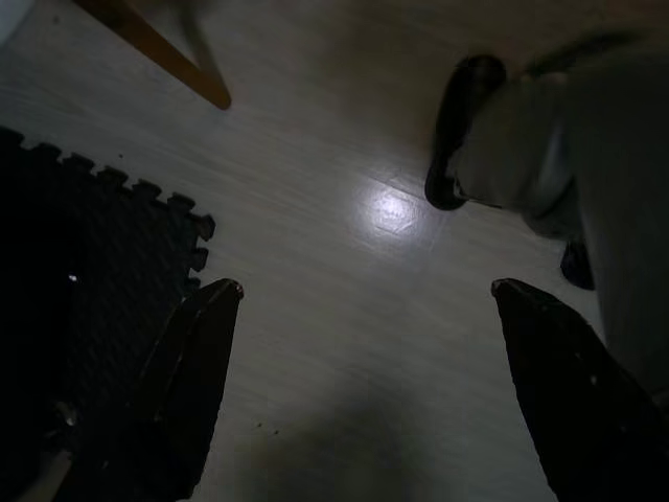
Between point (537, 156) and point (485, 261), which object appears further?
point (485, 261)

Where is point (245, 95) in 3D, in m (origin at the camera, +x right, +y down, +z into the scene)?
(-0.124, -0.205, 0.566)

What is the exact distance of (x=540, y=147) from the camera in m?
0.190

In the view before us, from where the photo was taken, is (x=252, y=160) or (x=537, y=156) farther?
(x=252, y=160)

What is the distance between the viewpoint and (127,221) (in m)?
0.613

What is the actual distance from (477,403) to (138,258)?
1.792 feet

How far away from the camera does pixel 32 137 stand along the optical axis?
613mm

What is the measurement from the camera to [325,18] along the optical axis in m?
0.534

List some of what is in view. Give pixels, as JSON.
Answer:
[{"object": "black foam mat", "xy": [74, 314]}]

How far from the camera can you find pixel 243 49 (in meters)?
0.545

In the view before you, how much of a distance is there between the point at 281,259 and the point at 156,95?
280 mm

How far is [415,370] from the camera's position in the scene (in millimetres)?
647

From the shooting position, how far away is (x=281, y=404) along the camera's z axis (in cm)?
68.5

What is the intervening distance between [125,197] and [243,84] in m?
0.229

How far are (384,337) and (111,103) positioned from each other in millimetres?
508

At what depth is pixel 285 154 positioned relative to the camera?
587 mm

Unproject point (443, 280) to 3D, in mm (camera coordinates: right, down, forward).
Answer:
(150, 44, 609)
